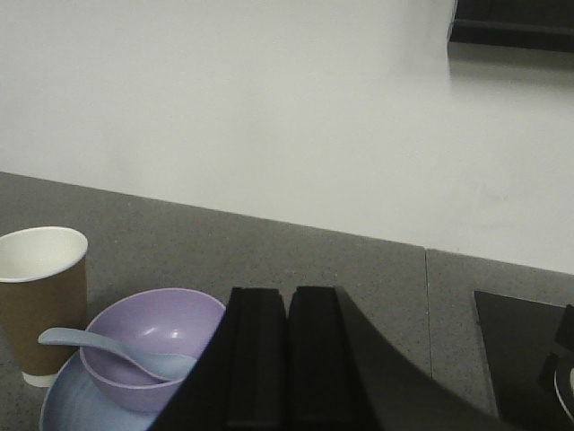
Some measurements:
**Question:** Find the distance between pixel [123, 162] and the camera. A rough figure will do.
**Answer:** Roughly 78 cm

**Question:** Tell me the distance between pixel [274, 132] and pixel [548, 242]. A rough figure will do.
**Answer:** Roughly 43 cm

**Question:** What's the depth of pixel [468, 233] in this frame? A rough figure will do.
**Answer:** Roughly 68 cm

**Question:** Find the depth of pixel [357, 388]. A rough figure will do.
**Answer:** Roughly 7 cm

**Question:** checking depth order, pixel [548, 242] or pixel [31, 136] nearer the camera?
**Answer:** Pixel [548, 242]

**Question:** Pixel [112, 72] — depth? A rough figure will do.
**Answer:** Roughly 72 cm

